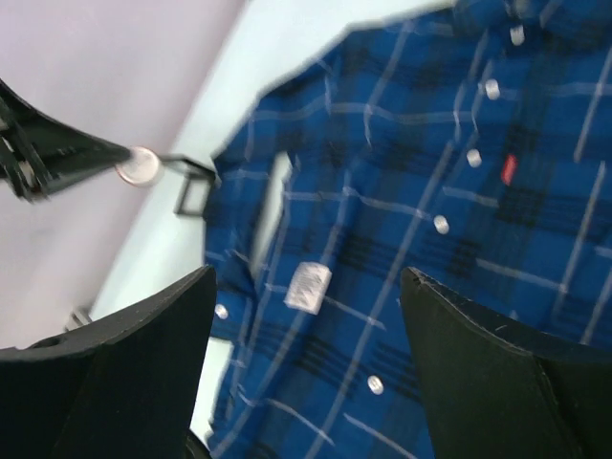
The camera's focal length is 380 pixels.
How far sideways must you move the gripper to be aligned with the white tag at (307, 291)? 3 mm to the left to line up with the white tag at (307, 291).
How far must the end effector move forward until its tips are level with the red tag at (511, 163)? The red tag at (511, 163): 194 mm.
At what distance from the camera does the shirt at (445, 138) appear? Approximately 394 mm.
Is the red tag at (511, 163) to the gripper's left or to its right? Pretty sure it's right.
